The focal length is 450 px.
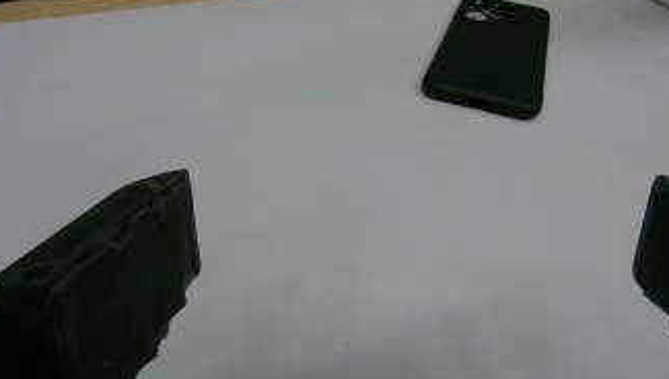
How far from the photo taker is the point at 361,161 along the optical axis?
0.796 ft

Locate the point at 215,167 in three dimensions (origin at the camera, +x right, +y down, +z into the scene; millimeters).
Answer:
(-62, -11, 239)

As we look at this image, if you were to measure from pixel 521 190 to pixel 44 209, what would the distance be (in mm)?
233

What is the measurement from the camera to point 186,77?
11.81 inches

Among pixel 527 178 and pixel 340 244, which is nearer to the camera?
pixel 340 244

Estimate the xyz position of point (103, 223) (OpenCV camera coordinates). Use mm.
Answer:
(-33, 5, 68)

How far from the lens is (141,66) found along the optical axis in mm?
309

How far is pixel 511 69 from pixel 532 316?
0.182m

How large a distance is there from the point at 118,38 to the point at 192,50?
0.196 feet

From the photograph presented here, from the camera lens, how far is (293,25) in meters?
0.355

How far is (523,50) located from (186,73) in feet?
0.781

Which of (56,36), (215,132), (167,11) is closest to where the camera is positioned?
(215,132)

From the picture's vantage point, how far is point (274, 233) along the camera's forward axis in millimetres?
208

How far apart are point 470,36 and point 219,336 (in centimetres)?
27.1

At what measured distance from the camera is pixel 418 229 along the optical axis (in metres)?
0.210

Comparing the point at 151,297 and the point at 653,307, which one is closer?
the point at 151,297

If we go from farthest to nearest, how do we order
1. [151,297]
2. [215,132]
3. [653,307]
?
[215,132]
[653,307]
[151,297]

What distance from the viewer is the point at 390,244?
204mm

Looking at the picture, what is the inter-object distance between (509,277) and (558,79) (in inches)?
7.23

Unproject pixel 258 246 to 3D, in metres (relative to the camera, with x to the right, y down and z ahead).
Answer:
(-0.033, 0.025, 0.204)

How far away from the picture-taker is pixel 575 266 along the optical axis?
19.4 cm

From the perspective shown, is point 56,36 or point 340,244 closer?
point 340,244

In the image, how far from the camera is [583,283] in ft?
0.616
